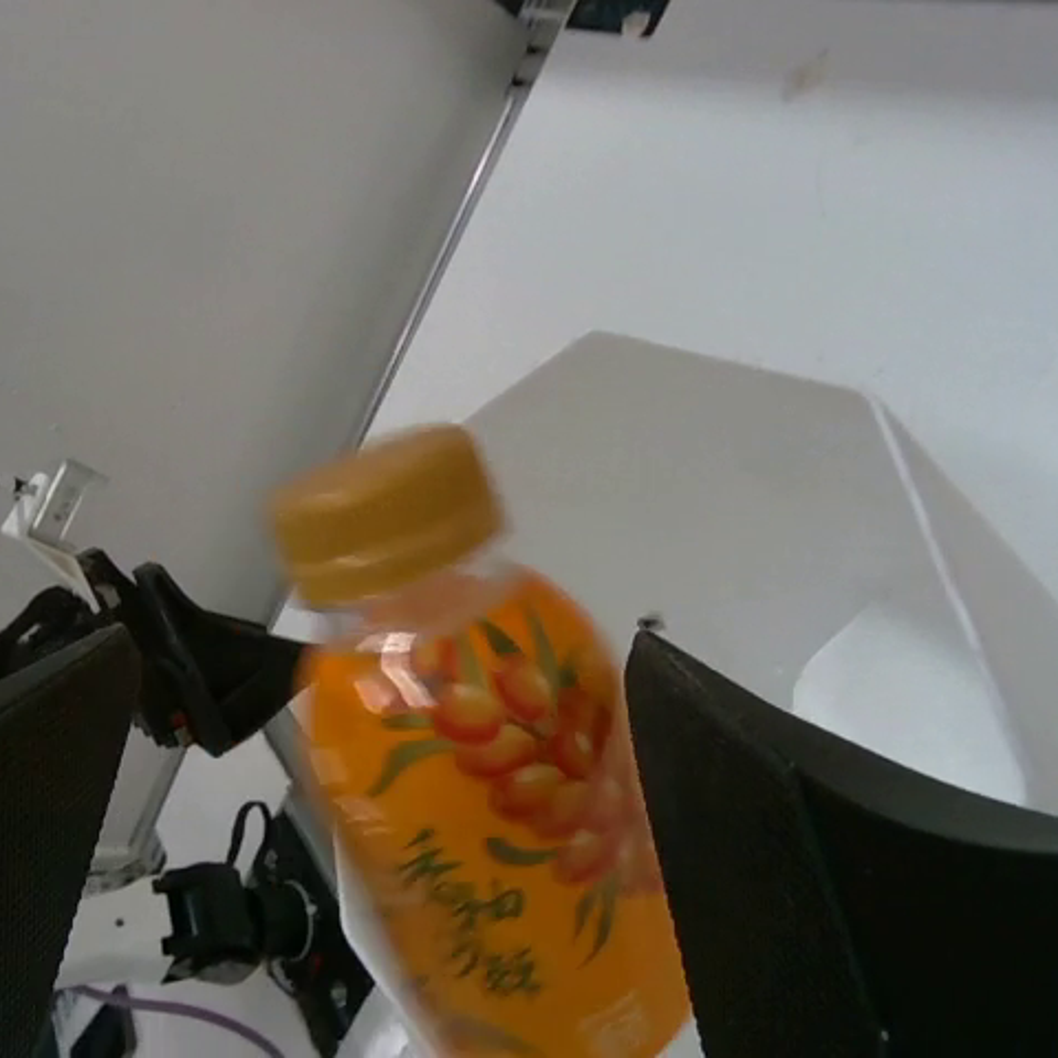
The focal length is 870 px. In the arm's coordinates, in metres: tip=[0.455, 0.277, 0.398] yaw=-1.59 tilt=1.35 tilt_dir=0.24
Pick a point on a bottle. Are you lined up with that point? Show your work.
Bottle: pixel (468, 721)
Where the gripper would land if it went straight down: (1051, 768)
Error right in the picture ≈ 0.007 m (as if seen from straight overhead; perspective puts the point's pixel left of the landing spot)
Error up in the picture ≈ -0.014 m (as if seen from straight overhead; perspective puts the point's pixel above the landing spot)
Picture right, in the arm's axes = (cos(yaw), sin(yaw)) = (cos(-1.59), sin(-1.59)) = (-0.019, -1.000)
Picture up, in the arm's axes = (-sin(yaw), cos(yaw)) = (1.000, -0.019)
Move = error right × picture right + error up × picture up = 0.007 × (-0.019, -1.000) + (-0.014) × (1.000, -0.019) = (-0.014, -0.007) m
Goal = tip + move = (0.455, 0.277) + (-0.014, -0.007) = (0.441, 0.270) m
Length of the move = √((-0.014)² + (-0.007)²) = 0.016 m
Lined up (within 0.02 m)? 0.016 < 0.02, so yes
